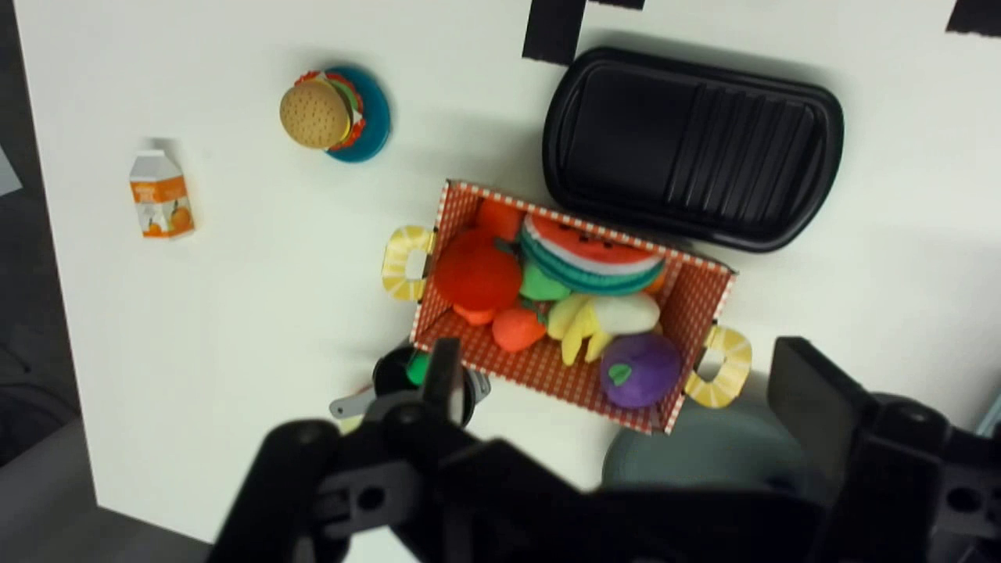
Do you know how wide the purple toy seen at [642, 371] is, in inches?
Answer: 3.0
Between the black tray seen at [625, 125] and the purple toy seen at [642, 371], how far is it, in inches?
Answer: 9.2
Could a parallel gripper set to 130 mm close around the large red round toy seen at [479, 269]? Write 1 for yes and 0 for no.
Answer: 1
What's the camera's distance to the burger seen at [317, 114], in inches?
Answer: 21.7
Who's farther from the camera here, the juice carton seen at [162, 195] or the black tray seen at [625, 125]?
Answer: juice carton
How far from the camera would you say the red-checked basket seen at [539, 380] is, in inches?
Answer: 22.5
